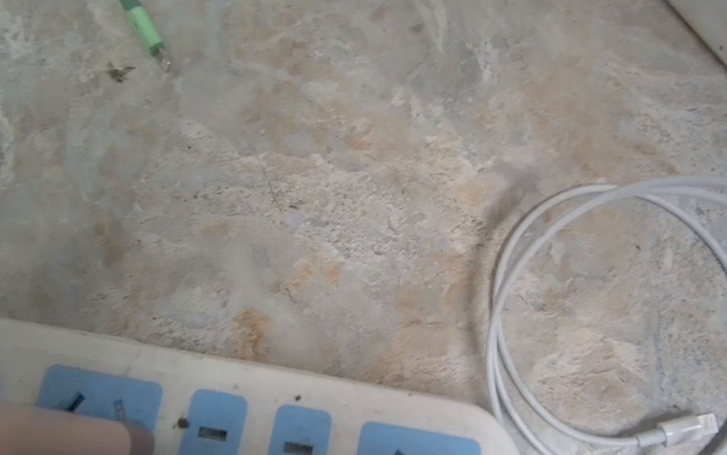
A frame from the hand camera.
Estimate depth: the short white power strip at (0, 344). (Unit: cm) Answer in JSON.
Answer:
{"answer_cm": 15.0}
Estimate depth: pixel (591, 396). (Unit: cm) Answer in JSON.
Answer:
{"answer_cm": 13.7}
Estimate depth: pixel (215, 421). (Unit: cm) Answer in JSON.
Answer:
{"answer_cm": 13.4}
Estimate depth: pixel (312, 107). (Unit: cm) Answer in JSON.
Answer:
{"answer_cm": 18.3}
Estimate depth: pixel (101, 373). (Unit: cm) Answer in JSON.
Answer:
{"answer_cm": 14.3}
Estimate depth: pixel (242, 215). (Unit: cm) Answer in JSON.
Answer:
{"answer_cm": 16.9}
